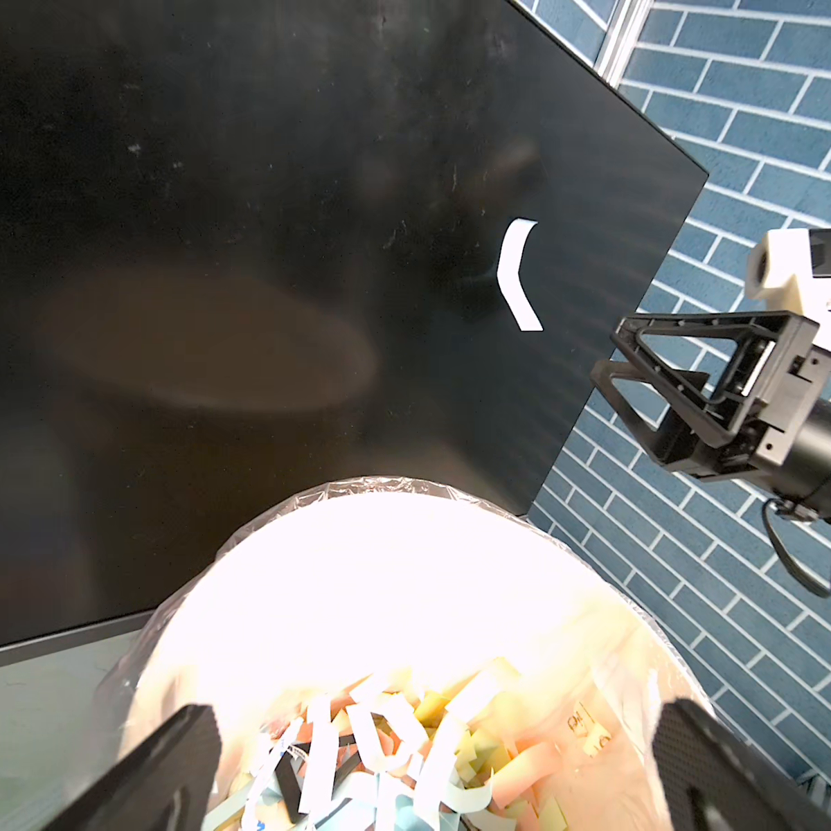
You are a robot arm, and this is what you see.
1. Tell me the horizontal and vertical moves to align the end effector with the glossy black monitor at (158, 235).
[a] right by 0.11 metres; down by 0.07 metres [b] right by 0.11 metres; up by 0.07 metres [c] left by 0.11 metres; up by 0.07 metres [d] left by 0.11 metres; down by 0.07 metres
[c] left by 0.11 metres; up by 0.07 metres
